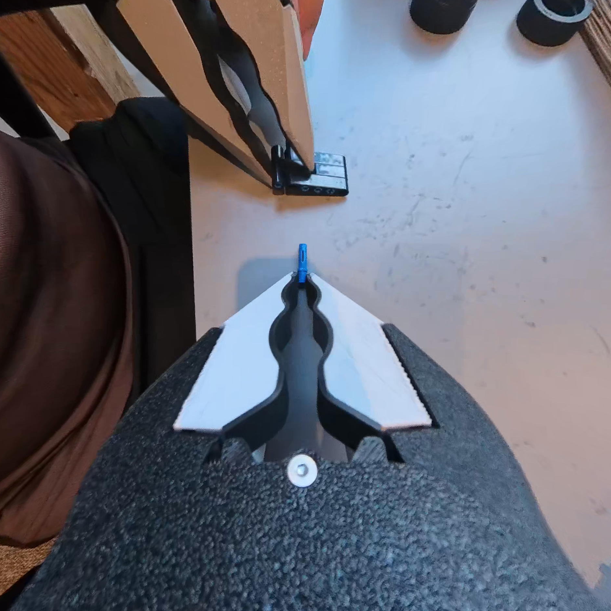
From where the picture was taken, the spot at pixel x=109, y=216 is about 0.238 metres away.
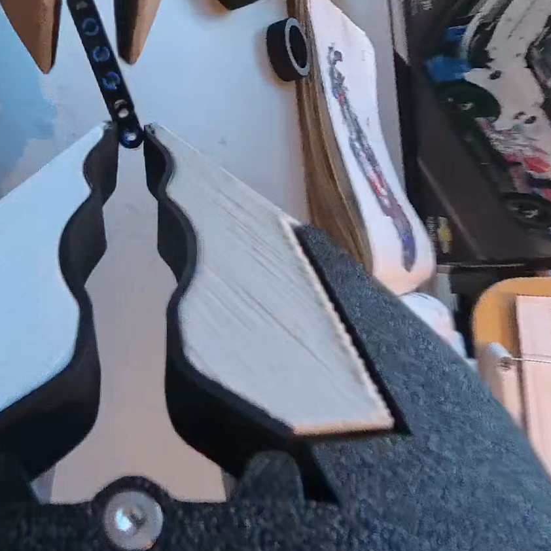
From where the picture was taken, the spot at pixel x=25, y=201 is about 0.093 metres away.
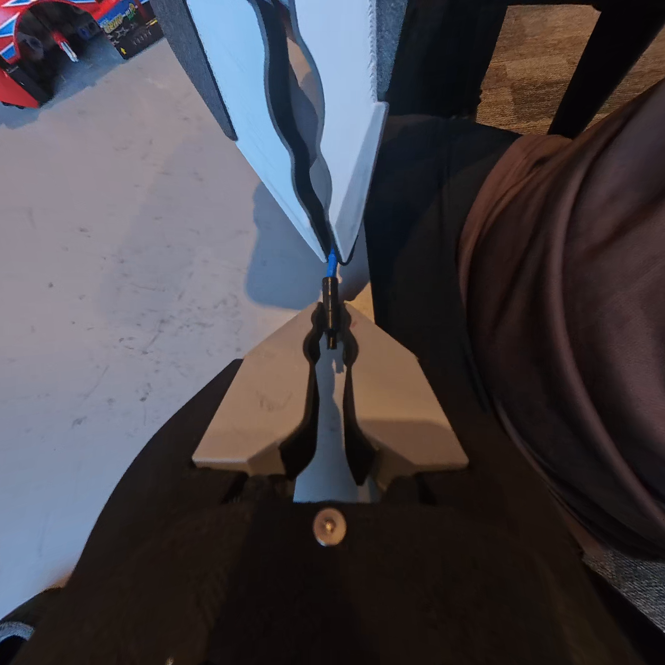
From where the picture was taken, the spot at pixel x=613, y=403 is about 0.145 metres away.
